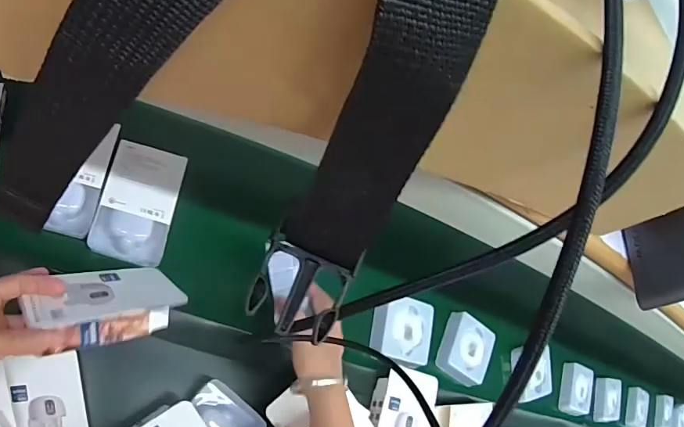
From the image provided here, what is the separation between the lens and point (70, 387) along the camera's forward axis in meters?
0.414

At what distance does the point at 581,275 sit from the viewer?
0.259 m

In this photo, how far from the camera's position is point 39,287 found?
33.4 centimetres

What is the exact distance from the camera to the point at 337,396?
430mm

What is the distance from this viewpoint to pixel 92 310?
13.19 inches

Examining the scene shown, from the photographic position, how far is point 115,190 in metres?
0.515

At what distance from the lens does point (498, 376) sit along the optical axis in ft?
2.459

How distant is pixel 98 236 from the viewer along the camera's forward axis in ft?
1.659

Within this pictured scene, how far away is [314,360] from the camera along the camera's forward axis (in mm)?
443
